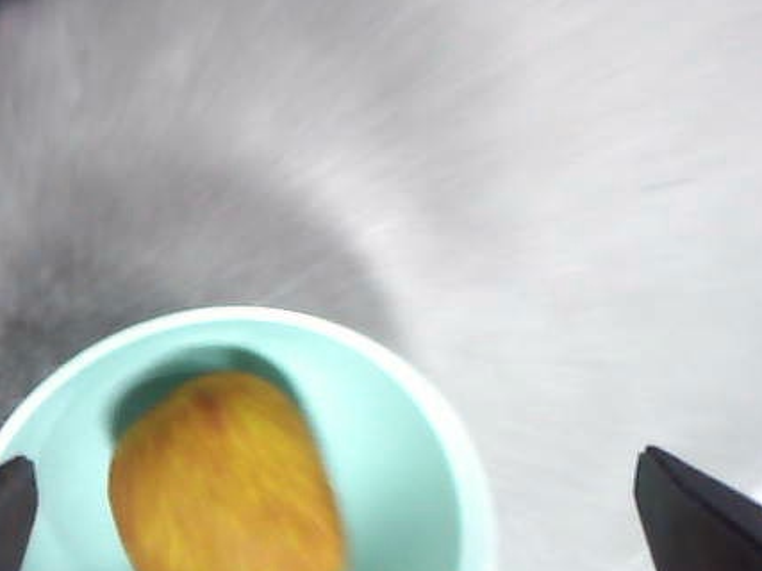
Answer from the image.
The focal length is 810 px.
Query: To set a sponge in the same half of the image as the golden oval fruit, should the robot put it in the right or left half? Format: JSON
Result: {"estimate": "left"}
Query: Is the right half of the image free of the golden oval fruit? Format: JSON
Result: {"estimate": "yes"}
